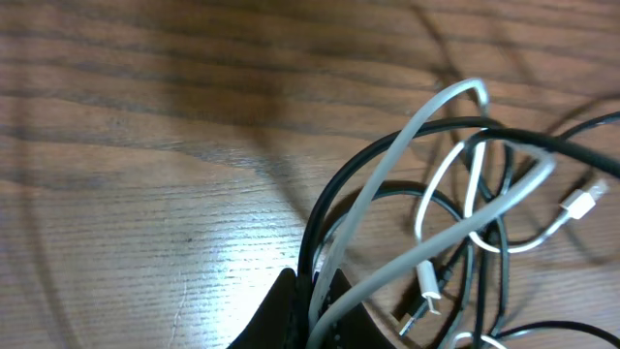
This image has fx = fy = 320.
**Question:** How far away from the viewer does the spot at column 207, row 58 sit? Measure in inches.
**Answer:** 5.1

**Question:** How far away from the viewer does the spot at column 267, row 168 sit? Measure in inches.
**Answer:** 5.7

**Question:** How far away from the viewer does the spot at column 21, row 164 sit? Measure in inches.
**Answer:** 4.8

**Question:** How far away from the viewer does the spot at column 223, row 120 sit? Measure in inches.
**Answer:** 5.3

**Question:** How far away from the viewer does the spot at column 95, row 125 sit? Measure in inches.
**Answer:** 4.9

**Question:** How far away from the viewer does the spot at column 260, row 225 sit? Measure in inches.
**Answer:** 5.9

